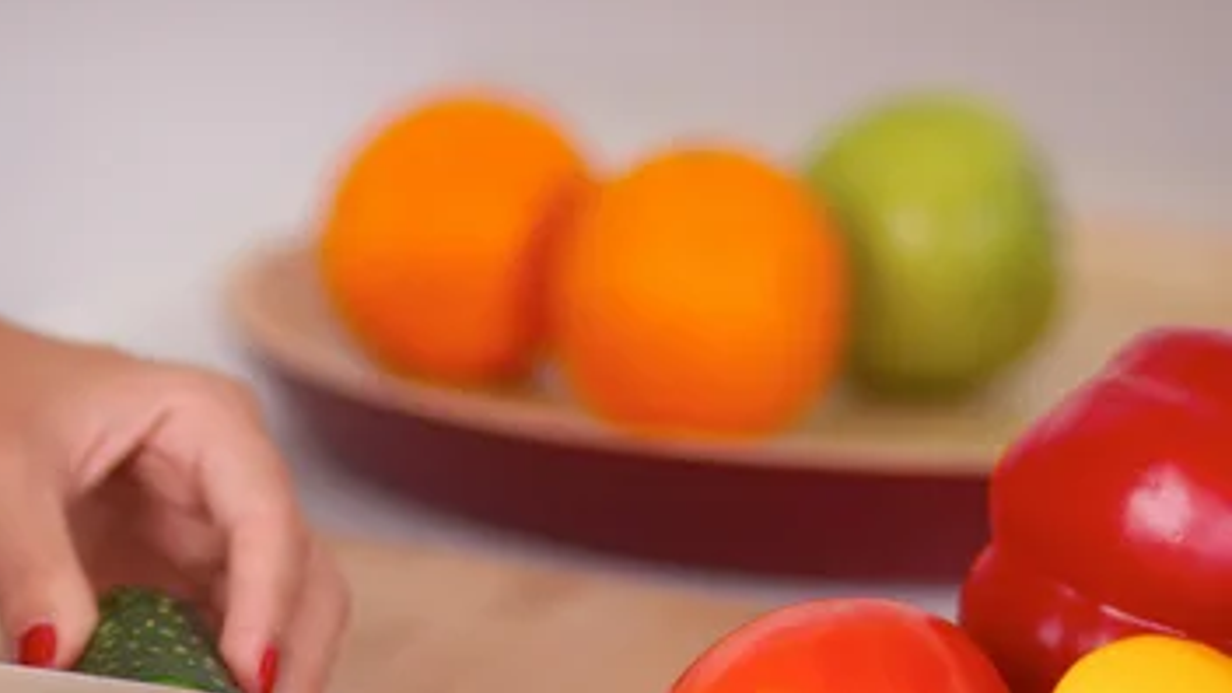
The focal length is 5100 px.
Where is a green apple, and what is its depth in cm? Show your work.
Location: (939, 243)
Edges: (922, 96), (960, 390)
Size in pixels = sqrt((960 - 922)**2 + (390 - 96)**2) = 296 px
Actual size ~ 7.5 cm
Distance = focal length * actual size / size in pixels = 5100 * 7.5 / 296 = 129.2 cm
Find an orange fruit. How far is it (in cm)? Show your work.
Location: (701, 295)
Edges: (554, 334), (845, 260)
Size in pixels = sqrt((845 - 554)**2 + (334 - 260)**2) = 300 px
Actual size ~ 7.4 cm
Distance = focal length * actual size / size in pixels = 5100 * 7.4 / 300 = 125.8 cm
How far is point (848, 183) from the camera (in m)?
1.301
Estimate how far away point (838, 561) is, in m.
1.262
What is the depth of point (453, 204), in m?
1.288
